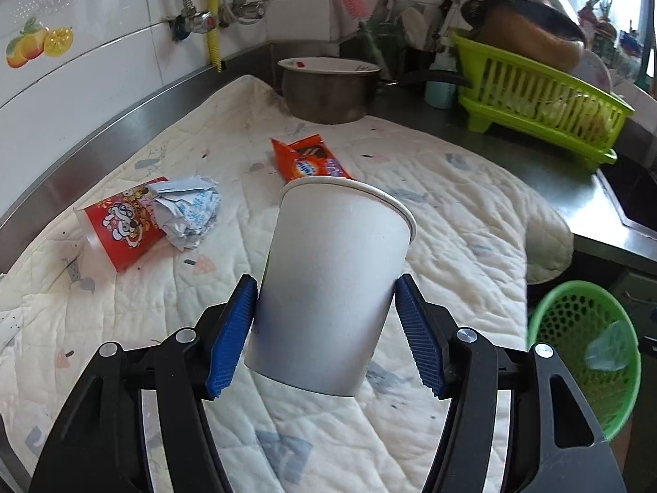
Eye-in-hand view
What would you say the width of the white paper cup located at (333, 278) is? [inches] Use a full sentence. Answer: In reality, the white paper cup located at (333, 278) is 2.2 in wide.
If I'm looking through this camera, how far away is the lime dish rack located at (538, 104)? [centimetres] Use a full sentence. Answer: From where the picture was taken, the lime dish rack located at (538, 104) is about 38.8 cm away.
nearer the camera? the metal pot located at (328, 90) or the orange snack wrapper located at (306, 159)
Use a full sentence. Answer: Comparing how far the metal pot located at (328, 90) and the orange snack wrapper located at (306, 159) are from the camera, the nearer is the orange snack wrapper.
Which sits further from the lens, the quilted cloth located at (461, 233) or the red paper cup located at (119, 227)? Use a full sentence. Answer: Comparing how far the red paper cup located at (119, 227) and the quilted cloth located at (461, 233) are from the camera, the farther is the quilted cloth.
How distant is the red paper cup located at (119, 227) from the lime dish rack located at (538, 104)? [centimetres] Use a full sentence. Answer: The distance separating the lime dish rack located at (538, 104) and the red paper cup located at (119, 227) is roughly 65.4 cm.
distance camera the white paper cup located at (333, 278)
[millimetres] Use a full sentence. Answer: Looking through the camera, the white paper cup located at (333, 278) is about 103 mm away.
